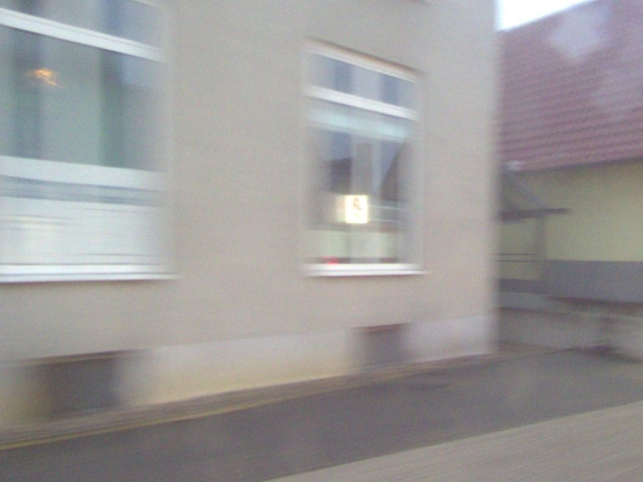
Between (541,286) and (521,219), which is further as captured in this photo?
(521,219)

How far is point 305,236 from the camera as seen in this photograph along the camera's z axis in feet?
22.2

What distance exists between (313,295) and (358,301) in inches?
26.5

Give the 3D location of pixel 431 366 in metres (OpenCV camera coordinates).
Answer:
(1.36, 1.50, 7.63)

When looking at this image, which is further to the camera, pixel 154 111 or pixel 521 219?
pixel 521 219

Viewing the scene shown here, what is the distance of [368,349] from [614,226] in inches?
359

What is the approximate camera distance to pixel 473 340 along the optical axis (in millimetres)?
8714

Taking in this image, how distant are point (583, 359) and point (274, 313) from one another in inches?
182

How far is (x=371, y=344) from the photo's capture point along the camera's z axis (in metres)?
7.67

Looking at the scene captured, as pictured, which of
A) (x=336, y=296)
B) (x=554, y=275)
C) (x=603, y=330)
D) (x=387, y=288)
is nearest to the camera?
(x=336, y=296)

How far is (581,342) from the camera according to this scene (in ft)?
31.7

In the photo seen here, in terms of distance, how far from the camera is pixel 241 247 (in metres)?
6.28

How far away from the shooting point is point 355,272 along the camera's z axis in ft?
23.7

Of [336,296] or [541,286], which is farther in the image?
[541,286]

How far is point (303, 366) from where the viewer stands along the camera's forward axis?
6.73 meters

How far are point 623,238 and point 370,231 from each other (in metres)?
8.92

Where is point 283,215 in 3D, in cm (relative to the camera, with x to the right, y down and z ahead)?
(-40, -25, 658)

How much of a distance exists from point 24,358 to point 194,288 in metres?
1.54

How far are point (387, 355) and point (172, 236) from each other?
333 cm

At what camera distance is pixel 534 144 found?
54.1 ft

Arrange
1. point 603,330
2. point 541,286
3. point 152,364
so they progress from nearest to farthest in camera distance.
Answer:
point 152,364, point 603,330, point 541,286

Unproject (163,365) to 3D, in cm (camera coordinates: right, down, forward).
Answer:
(-143, 109, 569)

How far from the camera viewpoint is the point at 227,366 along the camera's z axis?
241 inches
